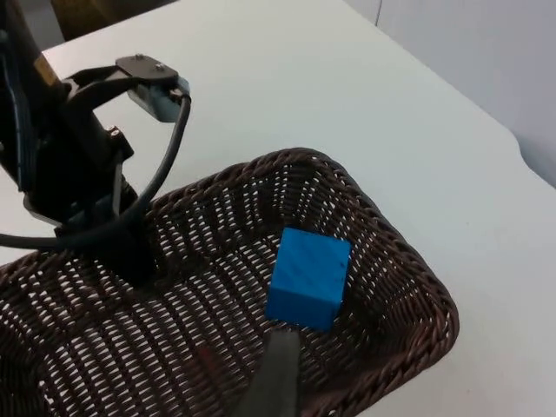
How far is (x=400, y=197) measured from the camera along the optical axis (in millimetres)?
622

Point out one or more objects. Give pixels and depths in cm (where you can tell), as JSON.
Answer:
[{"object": "basket", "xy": [408, 287], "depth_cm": 42.0}, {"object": "large blue block", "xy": [307, 275]}]

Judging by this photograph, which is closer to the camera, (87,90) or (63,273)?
(87,90)

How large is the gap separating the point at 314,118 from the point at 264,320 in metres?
0.309

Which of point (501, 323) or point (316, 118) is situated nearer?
point (501, 323)

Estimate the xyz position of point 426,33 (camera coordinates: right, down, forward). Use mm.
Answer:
(203, -258, 723)

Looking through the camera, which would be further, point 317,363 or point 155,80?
point 317,363

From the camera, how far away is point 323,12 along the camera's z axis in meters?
0.811

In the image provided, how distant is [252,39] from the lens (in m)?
0.769

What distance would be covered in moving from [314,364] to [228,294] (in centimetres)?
10.3

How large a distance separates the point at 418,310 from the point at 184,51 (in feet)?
1.686

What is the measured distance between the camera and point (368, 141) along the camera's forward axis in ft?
2.196

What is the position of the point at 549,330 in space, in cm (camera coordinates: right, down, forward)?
(27.4, 10.8, 53.8)

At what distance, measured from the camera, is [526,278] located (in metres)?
0.570

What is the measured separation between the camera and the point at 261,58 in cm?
74.7

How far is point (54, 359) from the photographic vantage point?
0.457 metres

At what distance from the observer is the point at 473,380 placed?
0.505 metres

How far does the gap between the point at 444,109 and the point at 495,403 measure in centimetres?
38.2
